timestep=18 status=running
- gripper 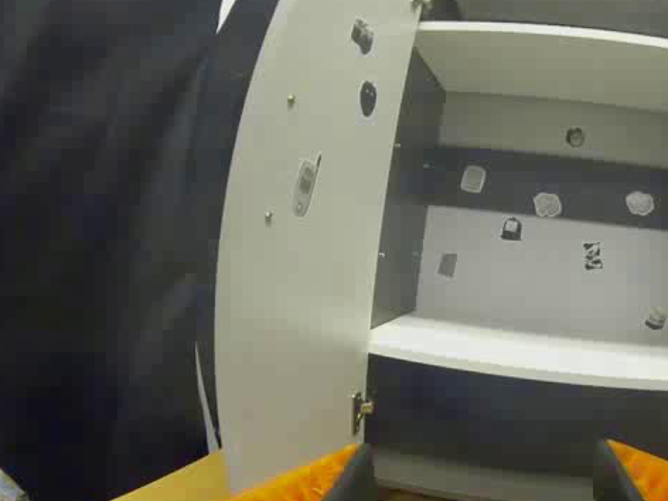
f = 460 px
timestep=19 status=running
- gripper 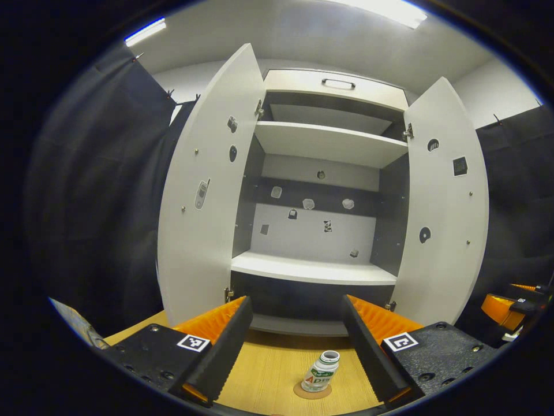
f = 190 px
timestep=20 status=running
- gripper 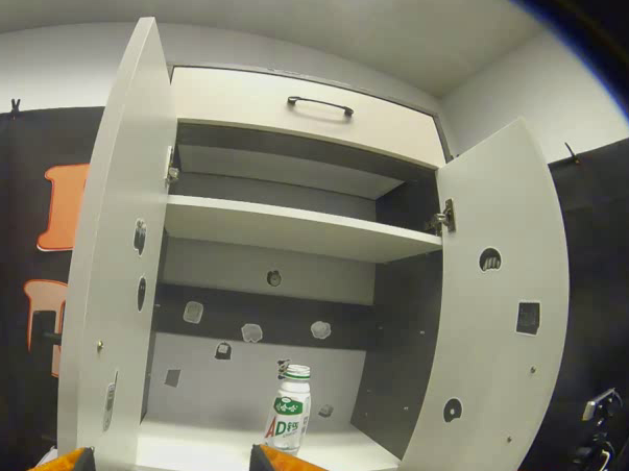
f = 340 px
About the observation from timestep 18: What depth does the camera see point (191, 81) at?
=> approximately 41.6 inches
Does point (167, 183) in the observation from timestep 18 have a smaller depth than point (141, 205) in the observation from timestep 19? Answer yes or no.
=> no
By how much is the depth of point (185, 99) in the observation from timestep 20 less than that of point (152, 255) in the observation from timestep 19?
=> 13.7 inches
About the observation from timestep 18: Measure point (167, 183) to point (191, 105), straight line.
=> approximately 9.2 inches
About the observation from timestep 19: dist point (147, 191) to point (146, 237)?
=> approximately 10.7 inches
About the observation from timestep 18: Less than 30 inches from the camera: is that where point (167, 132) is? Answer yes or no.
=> no
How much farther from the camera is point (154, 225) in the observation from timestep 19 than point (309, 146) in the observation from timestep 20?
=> 11.7 inches
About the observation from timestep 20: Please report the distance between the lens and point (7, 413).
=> approximately 20.2 inches
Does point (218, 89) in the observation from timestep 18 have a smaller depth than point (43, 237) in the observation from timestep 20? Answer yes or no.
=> no
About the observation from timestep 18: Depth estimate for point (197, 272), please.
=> approximately 42.3 inches
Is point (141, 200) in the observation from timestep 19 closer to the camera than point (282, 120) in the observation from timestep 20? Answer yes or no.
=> no
